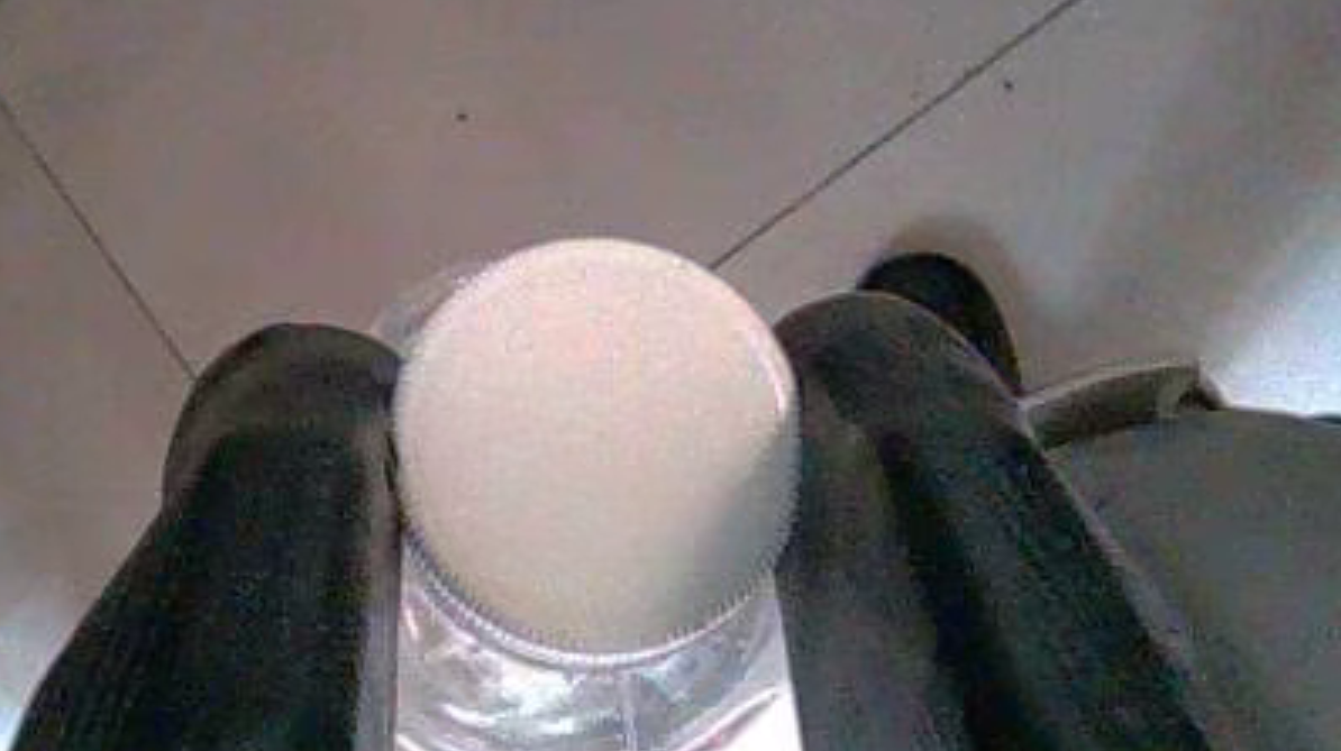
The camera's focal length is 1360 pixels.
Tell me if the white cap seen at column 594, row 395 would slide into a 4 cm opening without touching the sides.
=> yes
